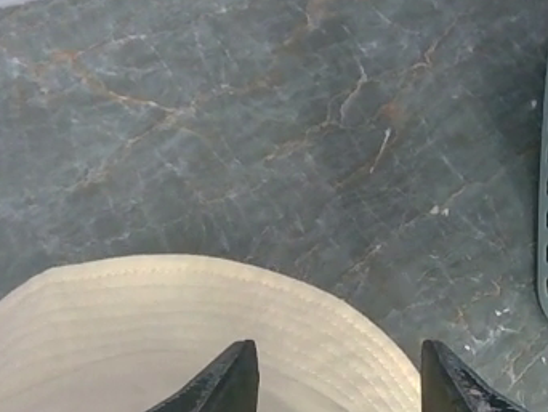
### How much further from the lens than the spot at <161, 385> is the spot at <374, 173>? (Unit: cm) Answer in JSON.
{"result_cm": 18.1}

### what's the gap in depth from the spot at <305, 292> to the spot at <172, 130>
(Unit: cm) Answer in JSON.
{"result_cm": 15.6}

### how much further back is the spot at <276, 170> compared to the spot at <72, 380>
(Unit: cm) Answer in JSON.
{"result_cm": 17.2}

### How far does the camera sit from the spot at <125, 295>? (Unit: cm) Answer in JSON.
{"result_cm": 24.0}

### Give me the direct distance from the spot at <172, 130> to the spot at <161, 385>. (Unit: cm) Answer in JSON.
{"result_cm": 21.1}

